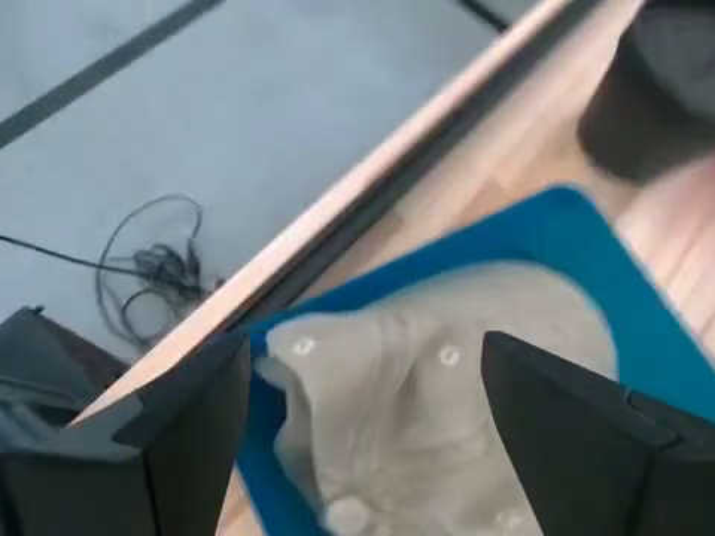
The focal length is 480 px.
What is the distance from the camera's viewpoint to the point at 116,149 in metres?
1.29

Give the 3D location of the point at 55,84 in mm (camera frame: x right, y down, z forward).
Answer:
(-881, -537, 1343)

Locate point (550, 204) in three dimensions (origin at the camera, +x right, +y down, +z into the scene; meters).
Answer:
(0.123, -0.041, 0.319)

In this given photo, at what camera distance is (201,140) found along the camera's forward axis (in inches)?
52.65

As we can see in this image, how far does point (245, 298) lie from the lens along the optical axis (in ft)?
1.01

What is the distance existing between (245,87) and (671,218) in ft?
4.22

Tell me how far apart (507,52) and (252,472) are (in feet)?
1.25

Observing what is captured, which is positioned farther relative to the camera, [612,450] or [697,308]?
[697,308]

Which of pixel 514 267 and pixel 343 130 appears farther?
pixel 343 130

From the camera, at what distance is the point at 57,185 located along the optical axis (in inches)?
48.46

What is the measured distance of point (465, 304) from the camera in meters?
0.27

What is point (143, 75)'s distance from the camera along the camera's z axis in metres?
1.40

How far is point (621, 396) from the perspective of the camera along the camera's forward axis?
0.07m

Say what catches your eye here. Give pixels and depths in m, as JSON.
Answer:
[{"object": "tray", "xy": [590, 240], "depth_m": 0.320}]

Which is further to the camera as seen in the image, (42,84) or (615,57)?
(42,84)

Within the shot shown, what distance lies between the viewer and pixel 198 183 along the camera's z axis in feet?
4.22

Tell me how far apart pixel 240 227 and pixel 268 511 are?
3.565 feet

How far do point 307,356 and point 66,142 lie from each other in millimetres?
1390
